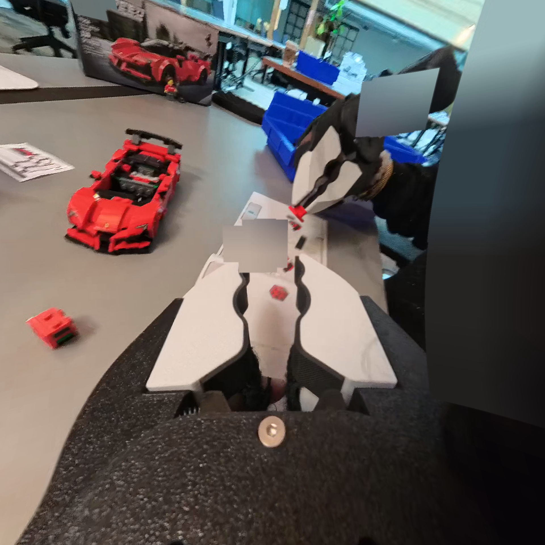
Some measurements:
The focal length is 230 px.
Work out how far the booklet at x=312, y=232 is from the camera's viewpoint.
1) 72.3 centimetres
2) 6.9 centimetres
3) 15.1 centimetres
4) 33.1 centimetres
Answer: 4
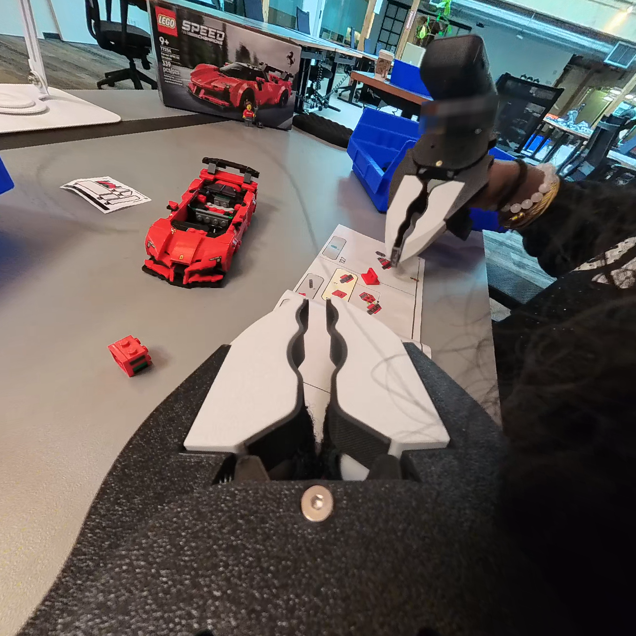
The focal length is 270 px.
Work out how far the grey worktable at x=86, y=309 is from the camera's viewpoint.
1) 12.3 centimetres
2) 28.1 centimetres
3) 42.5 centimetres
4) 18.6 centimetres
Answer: 4
